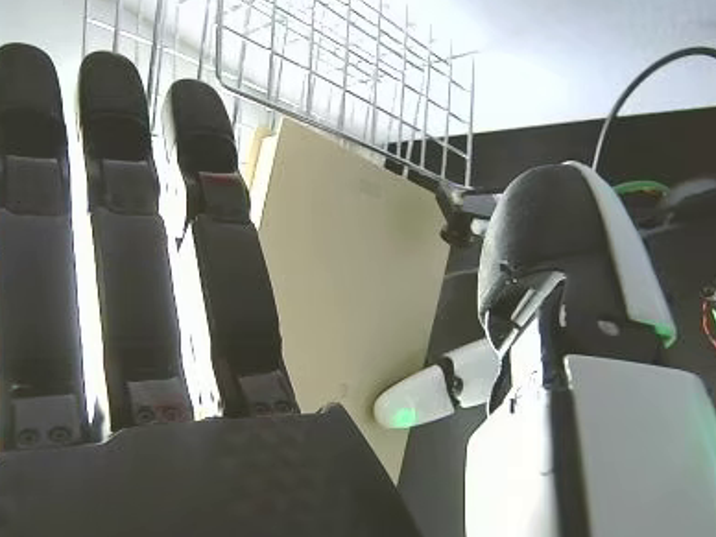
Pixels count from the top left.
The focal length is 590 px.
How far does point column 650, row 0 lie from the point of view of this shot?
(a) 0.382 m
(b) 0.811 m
(a) 0.382 m
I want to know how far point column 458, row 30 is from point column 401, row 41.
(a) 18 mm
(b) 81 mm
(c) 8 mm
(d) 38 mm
(d) 38 mm
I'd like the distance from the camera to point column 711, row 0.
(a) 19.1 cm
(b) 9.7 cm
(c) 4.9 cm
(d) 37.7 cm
(d) 37.7 cm
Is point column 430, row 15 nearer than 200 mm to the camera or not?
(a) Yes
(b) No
(b) No
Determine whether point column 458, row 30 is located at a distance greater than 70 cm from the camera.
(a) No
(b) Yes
(a) No
